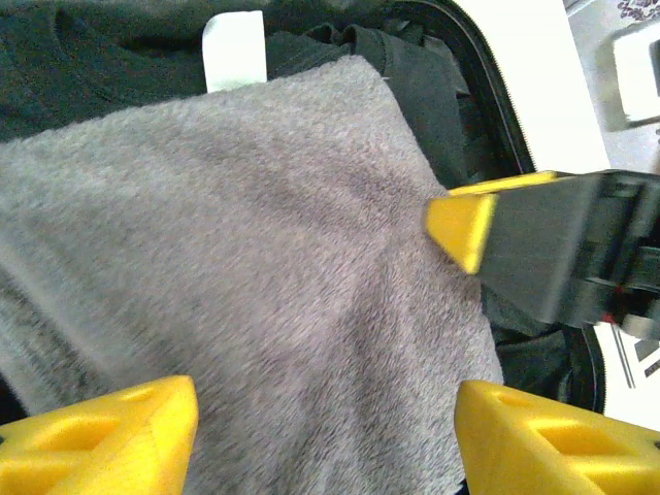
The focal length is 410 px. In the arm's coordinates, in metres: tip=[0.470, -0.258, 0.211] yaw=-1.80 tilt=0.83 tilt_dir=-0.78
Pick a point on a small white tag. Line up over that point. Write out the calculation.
Small white tag: at (232, 36)
Going straight down, the gripper lands at: (236, 377)
Error right in the picture ~ -0.005 m
Error up in the picture ~ 0.162 m
Picture right, in the arm's axes = (cos(yaw), sin(yaw)) = (cos(-1.80), sin(-1.80)) = (-0.227, -0.974)
Picture up, in the arm's axes = (-sin(yaw), cos(yaw)) = (0.974, -0.227)
Move = error right * picture right + error up * picture up = -0.005 * (-0.227, -0.974) + 0.162 * (0.974, -0.227) = (0.159, -0.032) m
Goal = tip + move = (0.470, -0.258) + (0.159, -0.032) = (0.629, -0.290) m
Distance to move = sqrt(0.159**2 + (-0.032)**2) = 0.162 m
Lined up already (within 0.02 m)? 0.162 >= 0.02, so no
